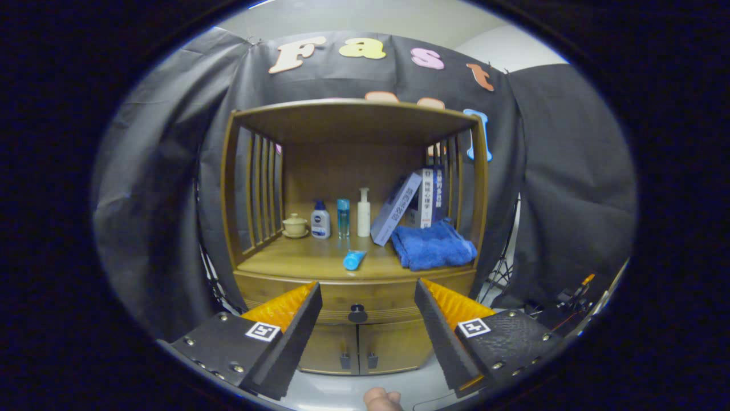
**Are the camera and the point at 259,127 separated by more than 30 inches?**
no

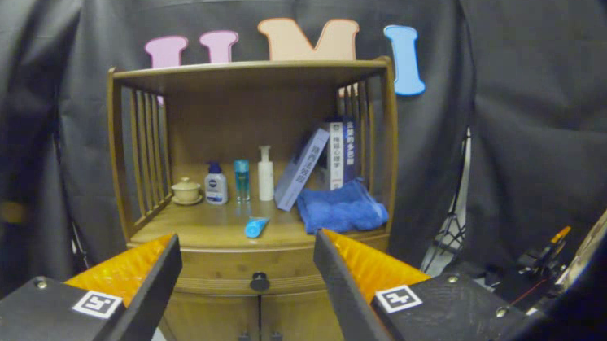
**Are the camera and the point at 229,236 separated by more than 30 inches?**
no

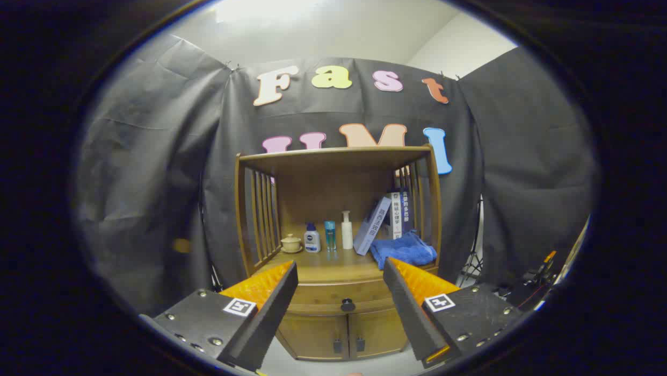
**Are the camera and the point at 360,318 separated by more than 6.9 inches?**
yes

